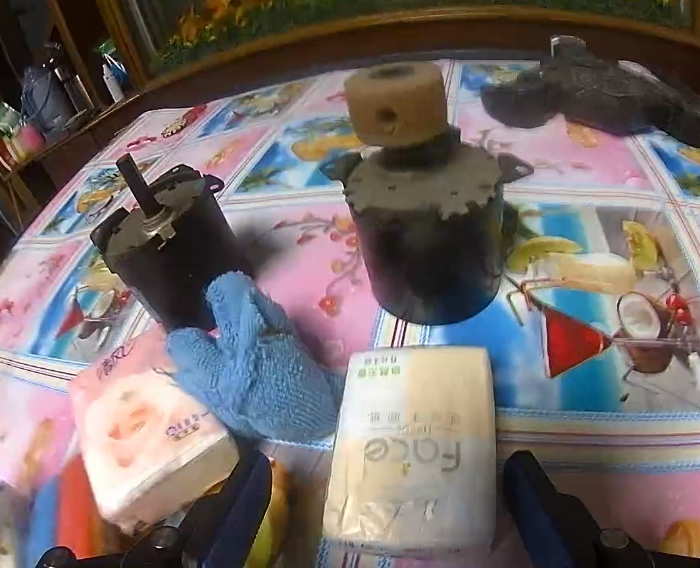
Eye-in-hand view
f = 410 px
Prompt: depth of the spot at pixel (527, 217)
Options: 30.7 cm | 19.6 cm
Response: 19.6 cm

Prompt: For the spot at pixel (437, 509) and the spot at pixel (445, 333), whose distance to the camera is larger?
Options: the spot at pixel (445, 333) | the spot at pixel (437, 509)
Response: the spot at pixel (445, 333)

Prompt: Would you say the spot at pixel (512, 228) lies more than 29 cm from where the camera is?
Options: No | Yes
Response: No

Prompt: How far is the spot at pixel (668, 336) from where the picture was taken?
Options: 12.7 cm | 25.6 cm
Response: 12.7 cm

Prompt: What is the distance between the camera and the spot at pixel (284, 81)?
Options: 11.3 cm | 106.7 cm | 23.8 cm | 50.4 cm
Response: 50.4 cm

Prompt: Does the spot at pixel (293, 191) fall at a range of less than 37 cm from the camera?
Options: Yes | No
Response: Yes

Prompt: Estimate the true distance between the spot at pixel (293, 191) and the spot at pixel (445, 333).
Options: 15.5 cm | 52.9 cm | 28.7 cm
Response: 15.5 cm

